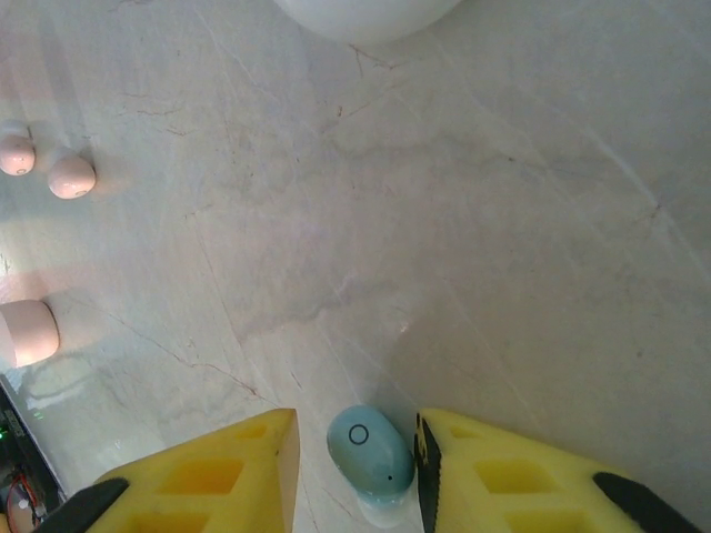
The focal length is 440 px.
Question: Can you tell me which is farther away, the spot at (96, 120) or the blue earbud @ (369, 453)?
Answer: spot at (96, 120)

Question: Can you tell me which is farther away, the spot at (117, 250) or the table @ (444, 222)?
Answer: spot at (117, 250)

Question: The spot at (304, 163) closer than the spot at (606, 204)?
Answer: No

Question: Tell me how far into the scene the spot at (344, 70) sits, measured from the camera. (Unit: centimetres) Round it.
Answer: 9

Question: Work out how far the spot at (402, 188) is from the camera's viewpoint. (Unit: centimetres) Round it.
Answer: 8

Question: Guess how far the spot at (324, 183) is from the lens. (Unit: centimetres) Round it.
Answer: 10

